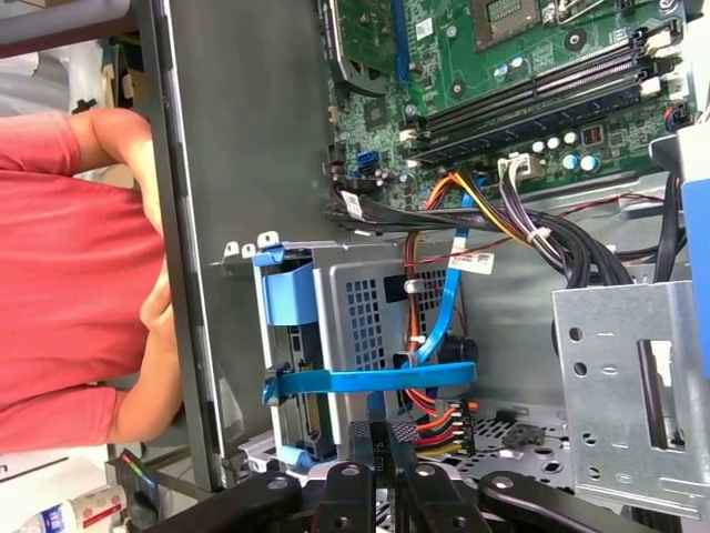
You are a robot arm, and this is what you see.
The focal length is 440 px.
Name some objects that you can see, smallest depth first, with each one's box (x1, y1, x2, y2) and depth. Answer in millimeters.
silver metal bracket: [552, 281, 710, 519], 121 mm
blue flat cable: [262, 362, 476, 404], 165 mm
black cable bundle: [325, 197, 632, 289], 197 mm
silver metal bracket: [256, 231, 281, 250], 226 mm
metal hard drive cage: [254, 242, 446, 457], 239 mm
silver metal bracket: [223, 241, 240, 262], 246 mm
silver metal bracket: [239, 431, 277, 473], 257 mm
blue flat cable: [415, 194, 474, 365], 258 mm
green circuit board: [338, 0, 395, 73], 295 mm
green circuit board: [331, 0, 696, 209], 297 mm
blue flat cable: [392, 0, 410, 84], 319 mm

